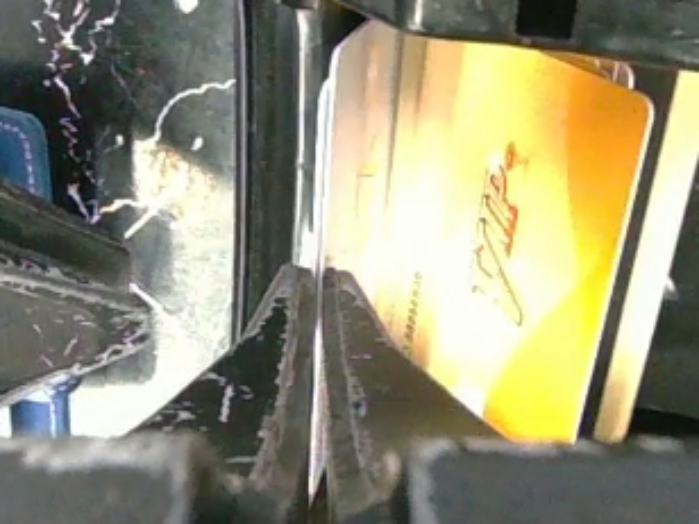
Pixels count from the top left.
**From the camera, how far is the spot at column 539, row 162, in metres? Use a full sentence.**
The picture puts the spot at column 539, row 162 at a depth of 0.149 m.

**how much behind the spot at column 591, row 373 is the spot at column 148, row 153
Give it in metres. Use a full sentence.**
From the camera, the spot at column 148, row 153 is more distant than the spot at column 591, row 373 by 0.053 m.

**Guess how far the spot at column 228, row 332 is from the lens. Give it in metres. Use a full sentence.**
From the viewpoint of this photo, the spot at column 228, row 332 is 0.113 m away.

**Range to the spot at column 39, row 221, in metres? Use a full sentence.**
The spot at column 39, row 221 is at a depth of 0.168 m.

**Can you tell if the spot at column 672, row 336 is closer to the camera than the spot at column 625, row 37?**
No.

